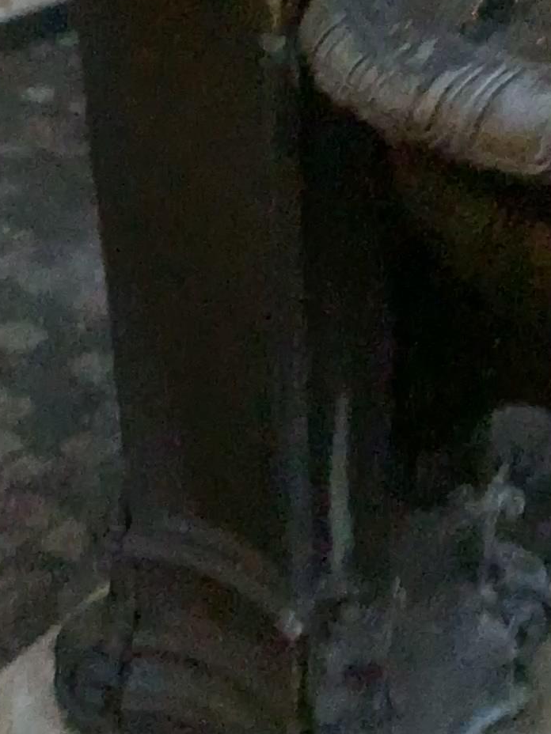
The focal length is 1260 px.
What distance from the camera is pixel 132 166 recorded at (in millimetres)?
1168

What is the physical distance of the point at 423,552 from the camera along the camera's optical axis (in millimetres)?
1416

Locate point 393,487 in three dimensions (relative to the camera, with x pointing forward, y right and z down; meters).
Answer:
(1.29, 0.12, 0.12)

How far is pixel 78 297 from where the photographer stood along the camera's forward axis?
2497 millimetres

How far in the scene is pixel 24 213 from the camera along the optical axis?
2864mm

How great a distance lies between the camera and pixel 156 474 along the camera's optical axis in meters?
1.33

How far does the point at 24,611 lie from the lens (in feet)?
5.90

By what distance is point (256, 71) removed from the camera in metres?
1.04

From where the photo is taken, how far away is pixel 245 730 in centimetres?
138

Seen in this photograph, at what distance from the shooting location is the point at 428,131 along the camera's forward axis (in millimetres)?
798

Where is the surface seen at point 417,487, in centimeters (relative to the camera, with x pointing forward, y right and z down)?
(131, 15, 12)
